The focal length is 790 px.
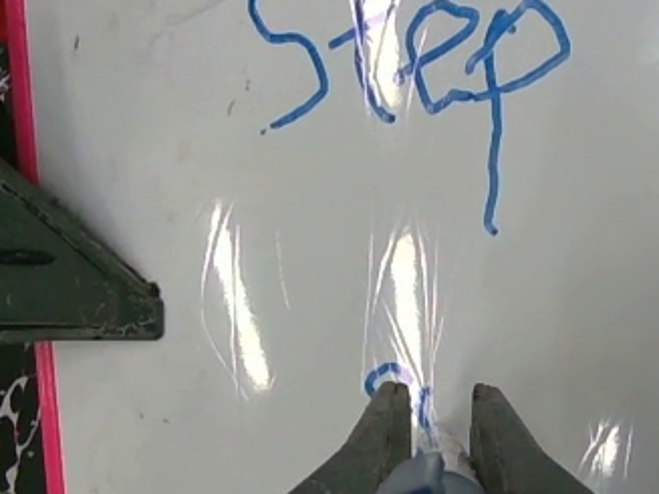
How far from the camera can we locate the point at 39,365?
26.2 cm

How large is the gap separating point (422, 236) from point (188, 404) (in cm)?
9.0

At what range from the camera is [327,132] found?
0.211 metres

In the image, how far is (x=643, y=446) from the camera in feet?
0.601

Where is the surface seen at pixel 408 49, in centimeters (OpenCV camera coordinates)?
(2.0, -4.9, 20.0)

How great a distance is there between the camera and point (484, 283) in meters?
0.197

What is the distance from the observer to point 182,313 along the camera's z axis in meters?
0.237

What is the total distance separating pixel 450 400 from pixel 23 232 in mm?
126

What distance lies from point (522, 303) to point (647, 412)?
1.61 inches

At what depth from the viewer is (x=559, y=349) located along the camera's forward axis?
0.625 feet

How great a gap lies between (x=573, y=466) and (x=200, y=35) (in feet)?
0.495

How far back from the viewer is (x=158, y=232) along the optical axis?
9.34 inches

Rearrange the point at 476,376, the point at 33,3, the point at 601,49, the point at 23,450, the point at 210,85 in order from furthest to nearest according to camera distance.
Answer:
1. the point at 23,450
2. the point at 33,3
3. the point at 210,85
4. the point at 476,376
5. the point at 601,49

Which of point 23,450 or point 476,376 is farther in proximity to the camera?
point 23,450

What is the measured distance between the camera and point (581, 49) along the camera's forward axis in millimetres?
182

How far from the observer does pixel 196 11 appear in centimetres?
22.4

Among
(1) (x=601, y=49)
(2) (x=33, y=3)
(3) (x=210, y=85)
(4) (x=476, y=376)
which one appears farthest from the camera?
(2) (x=33, y=3)

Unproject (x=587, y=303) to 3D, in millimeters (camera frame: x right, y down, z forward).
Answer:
(63, 14, 186)

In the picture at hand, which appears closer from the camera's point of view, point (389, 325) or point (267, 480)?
point (389, 325)

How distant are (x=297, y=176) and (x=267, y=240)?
20mm

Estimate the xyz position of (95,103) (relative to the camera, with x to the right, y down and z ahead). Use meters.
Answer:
(-0.065, -0.040, 0.241)

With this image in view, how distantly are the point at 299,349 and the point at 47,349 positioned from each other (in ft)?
0.287

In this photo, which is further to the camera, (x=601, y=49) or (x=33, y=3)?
(x=33, y=3)
